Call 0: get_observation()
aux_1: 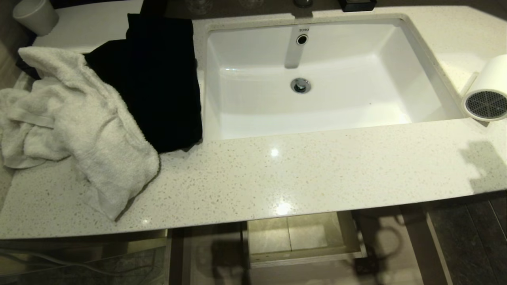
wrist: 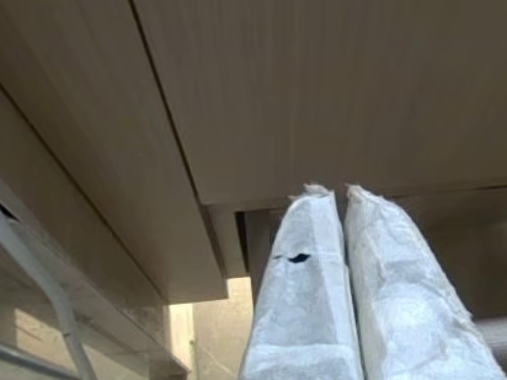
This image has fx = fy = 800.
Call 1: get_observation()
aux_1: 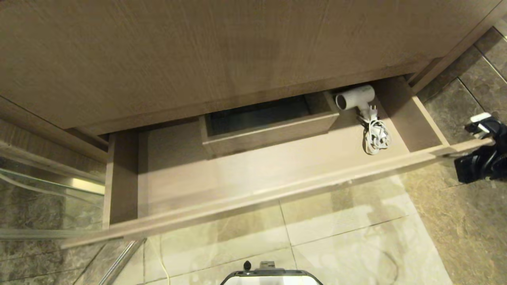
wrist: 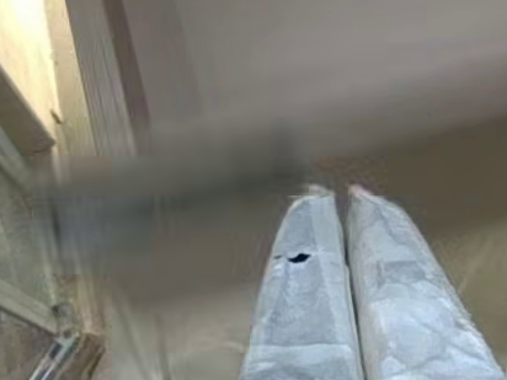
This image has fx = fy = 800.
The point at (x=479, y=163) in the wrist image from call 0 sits 44.4 cm from the camera.
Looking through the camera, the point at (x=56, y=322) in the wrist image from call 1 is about 65.0 cm away.
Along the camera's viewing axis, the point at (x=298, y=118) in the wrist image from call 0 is 35.4 cm out.
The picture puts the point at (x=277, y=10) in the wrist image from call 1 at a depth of 50.2 cm.
